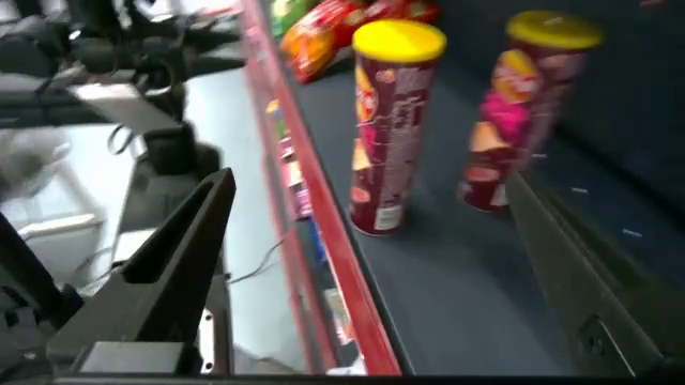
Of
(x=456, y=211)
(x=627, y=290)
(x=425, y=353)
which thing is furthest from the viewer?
(x=456, y=211)

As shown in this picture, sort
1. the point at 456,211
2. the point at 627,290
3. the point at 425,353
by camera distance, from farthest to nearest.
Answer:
1. the point at 456,211
2. the point at 425,353
3. the point at 627,290

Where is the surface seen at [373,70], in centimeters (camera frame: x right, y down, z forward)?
(2.4, -9.4, 27.0)

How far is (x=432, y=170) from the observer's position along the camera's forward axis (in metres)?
0.451

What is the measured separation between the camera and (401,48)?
0.265m

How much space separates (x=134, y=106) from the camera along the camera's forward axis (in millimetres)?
481

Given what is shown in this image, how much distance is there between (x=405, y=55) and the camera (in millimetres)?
256

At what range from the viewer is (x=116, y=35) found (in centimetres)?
43.8

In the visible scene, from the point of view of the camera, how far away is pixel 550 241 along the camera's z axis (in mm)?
97

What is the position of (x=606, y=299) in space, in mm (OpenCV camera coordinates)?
(57, 23, 75)

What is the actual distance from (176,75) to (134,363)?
0.483 metres

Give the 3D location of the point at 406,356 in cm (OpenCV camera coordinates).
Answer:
(5.2, 13.3, 28.3)

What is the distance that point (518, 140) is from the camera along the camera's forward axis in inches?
12.96

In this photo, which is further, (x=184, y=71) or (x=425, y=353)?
(x=184, y=71)

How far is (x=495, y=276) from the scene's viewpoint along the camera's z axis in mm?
342

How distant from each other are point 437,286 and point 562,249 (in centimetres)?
25.4

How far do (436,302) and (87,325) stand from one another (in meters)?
0.294

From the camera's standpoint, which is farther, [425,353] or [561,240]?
[425,353]

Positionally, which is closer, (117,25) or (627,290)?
(627,290)

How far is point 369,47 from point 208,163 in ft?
1.474

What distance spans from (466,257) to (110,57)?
1.611ft

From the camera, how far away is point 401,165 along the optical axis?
0.325 metres

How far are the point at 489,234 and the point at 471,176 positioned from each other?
0.216 feet
